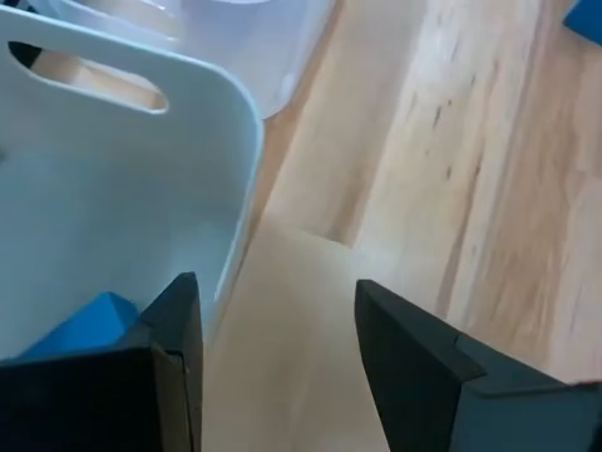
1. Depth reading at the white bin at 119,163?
178 mm.
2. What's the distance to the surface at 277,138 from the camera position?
199 mm.
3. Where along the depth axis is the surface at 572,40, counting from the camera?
229 mm.
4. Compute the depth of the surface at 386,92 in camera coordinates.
211 mm.
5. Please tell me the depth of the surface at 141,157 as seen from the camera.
168 mm.
